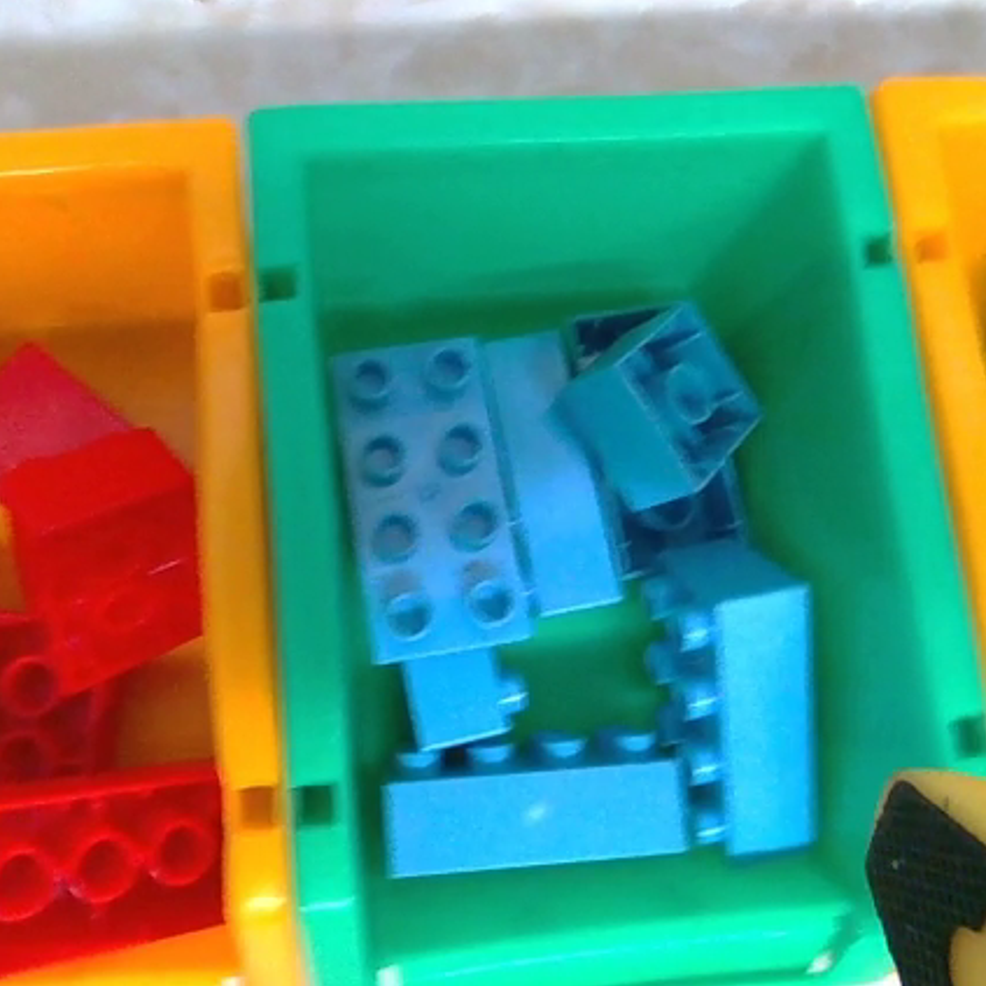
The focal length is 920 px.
Is the gripper currently to the right of the green bin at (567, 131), so that it must move left? (Y/N)
Answer: N
Along the tool's pointing axis, how far past the tip is the green bin? Round it.
Answer: 11 cm
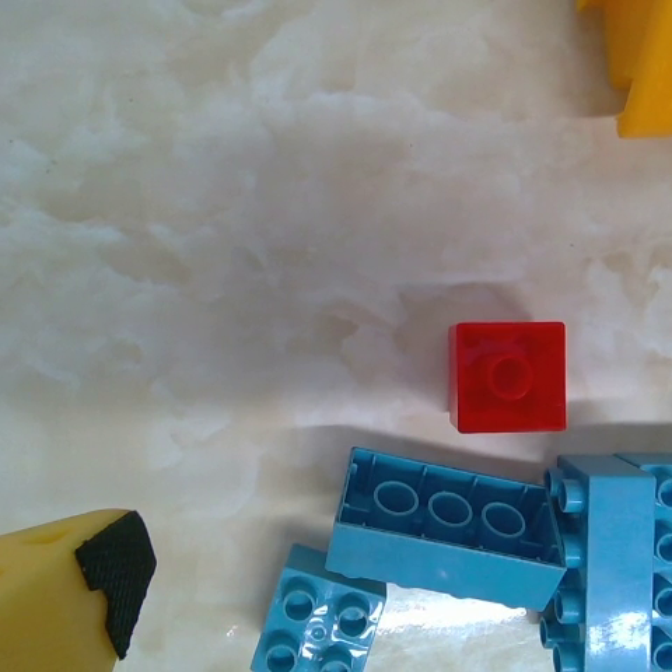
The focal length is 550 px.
Is the gripper currently to the right of the red brick, so that it must move left? (Y/N)
Answer: N
Along the tool's pointing axis, how far past the tip is the red brick? Round it.
Answer: 7 cm
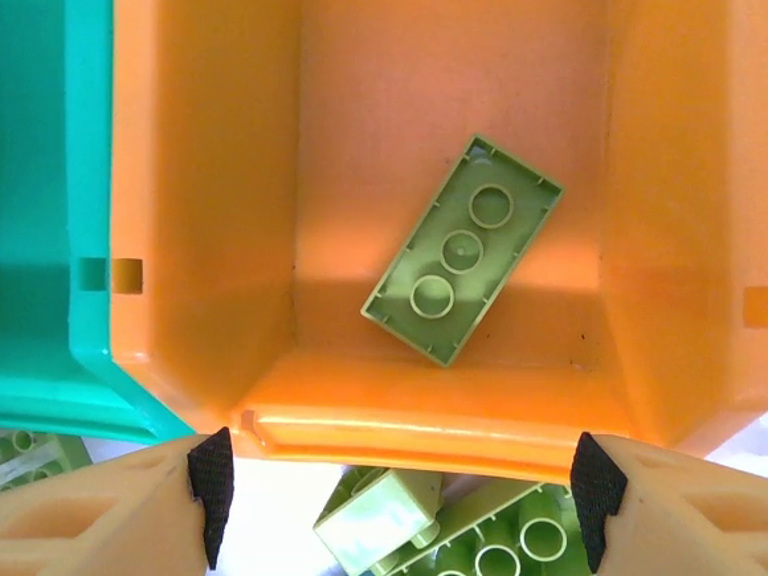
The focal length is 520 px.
Along the tool's pointing axis, how far past the tip is the orange bin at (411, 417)? Round it.
Answer: 3 cm
